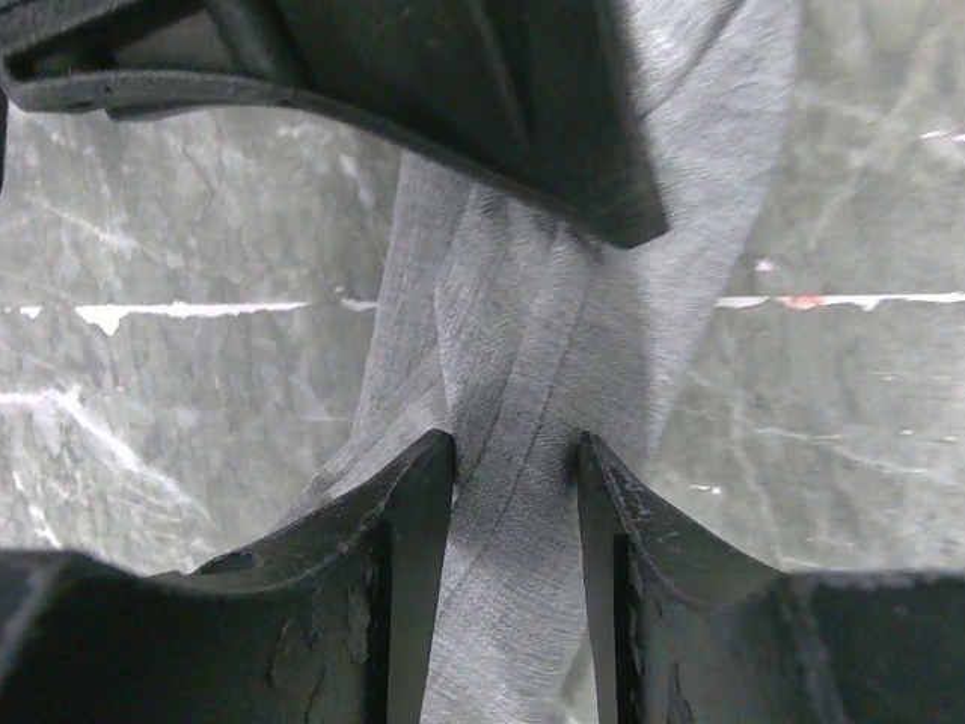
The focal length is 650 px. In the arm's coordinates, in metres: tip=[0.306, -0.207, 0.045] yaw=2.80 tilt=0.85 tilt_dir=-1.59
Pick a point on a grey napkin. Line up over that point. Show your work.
Grey napkin: at (536, 347)
Spot straight below the gripper: (538, 429)
Error right in the image ~ -0.001 m
Error up in the image ~ 0.021 m
Image right, in the arm's axes = (cos(yaw), sin(yaw)) = (cos(2.80), sin(2.80)) = (-0.942, 0.335)
Image up, in the arm's axes = (-sin(yaw), cos(yaw)) = (-0.335, -0.942)
Move = error right * image right + error up * image up = -0.001 * (-0.942, 0.335) + 0.021 * (-0.335, -0.942) = (-0.006, -0.020) m
New position = tip + move = (0.306, -0.207) + (-0.006, -0.020) = (0.300, -0.227) m
Length of the move = sqrt((-0.006)**2 + (-0.020)**2) = 0.021 m
Lined up to begin with (within 0.02 m)? 0.021 >= 0.02, so no
